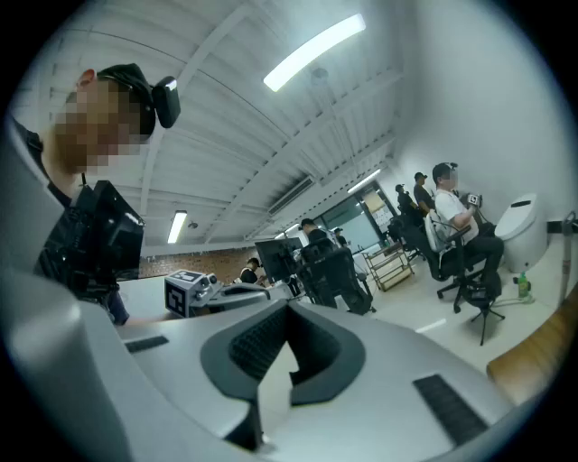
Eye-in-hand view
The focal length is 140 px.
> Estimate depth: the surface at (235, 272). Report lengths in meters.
4.030 meters
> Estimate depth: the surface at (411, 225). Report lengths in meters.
1.211 meters
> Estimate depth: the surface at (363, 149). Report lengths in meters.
3.055 meters
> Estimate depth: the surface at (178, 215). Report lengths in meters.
1.876 meters
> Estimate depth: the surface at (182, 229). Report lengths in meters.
2.946 meters
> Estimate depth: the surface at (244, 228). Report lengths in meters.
4.386 meters
